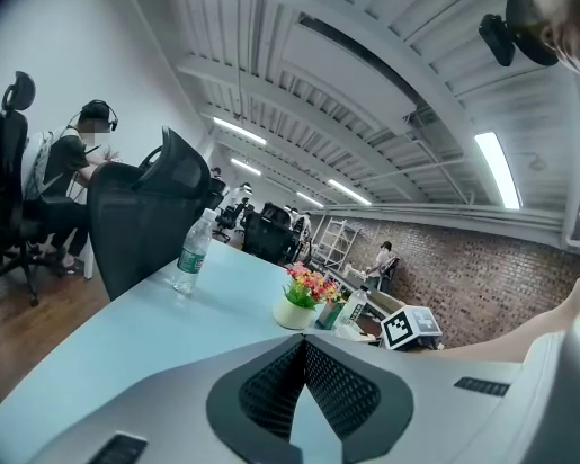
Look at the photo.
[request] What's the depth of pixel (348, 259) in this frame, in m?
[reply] 5.048 metres
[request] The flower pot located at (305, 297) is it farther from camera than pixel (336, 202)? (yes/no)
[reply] No
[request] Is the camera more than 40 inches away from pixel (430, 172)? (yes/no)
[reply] Yes
